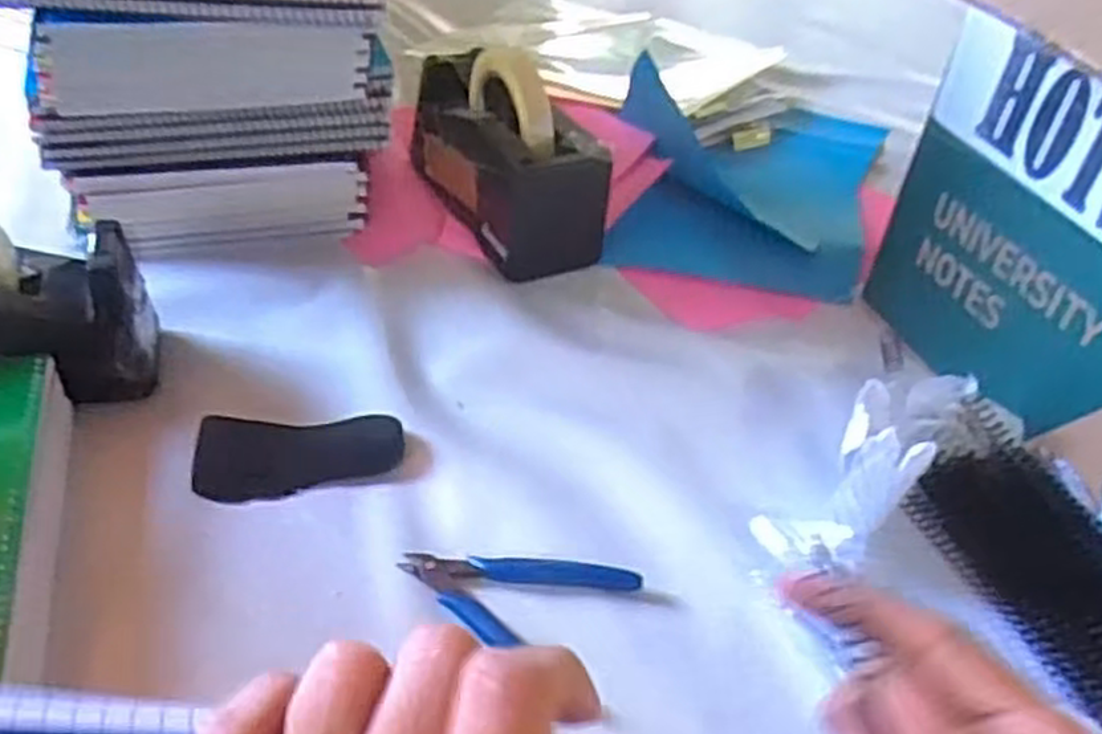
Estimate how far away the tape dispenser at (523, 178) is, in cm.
72.4
